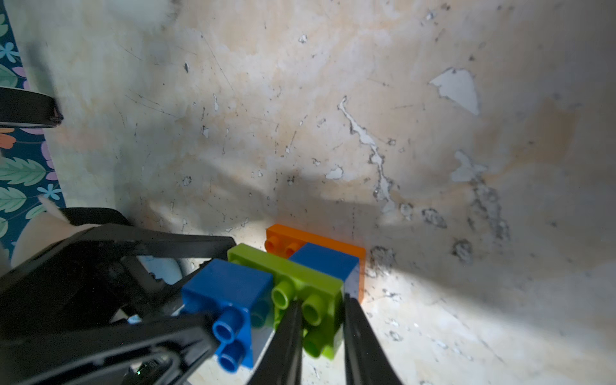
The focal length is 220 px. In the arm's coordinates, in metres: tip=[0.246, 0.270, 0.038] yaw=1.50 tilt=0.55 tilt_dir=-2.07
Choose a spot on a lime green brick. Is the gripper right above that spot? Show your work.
Lime green brick: pixel (296, 276)
Going straight down, the gripper lands at: (317, 311)
Offset right in the picture ≈ -0.006 m
Offset up in the picture ≈ 0.019 m
Picture right, in the arm's axes = (cos(yaw), sin(yaw)) = (cos(1.50), sin(1.50)) = (0.071, 0.997)
Picture up, in the arm's axes = (-sin(yaw), cos(yaw)) = (-0.997, 0.071)
Move = offset right · picture right + offset up · picture up = -0.006 · (0.071, 0.997) + 0.019 · (-0.997, 0.071) = (-0.019, -0.005) m
Goal = tip + move = (0.246, 0.270) + (-0.019, -0.005) = (0.227, 0.265) m
Distance to move = √((-0.019)² + (-0.005)²) = 0.01965 m
Lined up (within 0.02 m)? 0.01965 < 0.02, so yes
